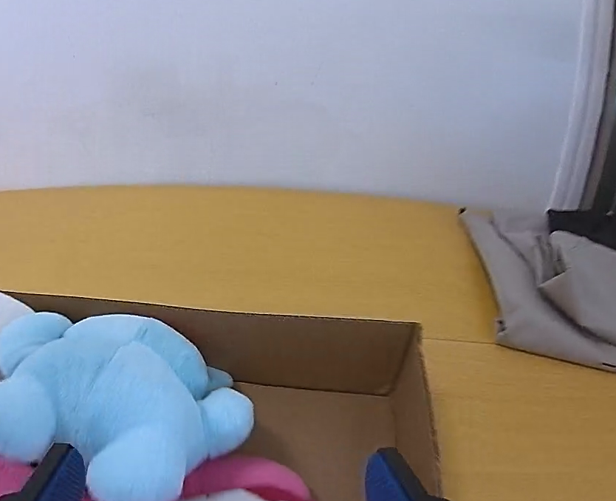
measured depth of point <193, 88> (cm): 74.0
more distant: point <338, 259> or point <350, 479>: point <338, 259>
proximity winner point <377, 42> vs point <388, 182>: point <377, 42>
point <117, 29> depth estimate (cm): 67.4
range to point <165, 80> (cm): 72.8
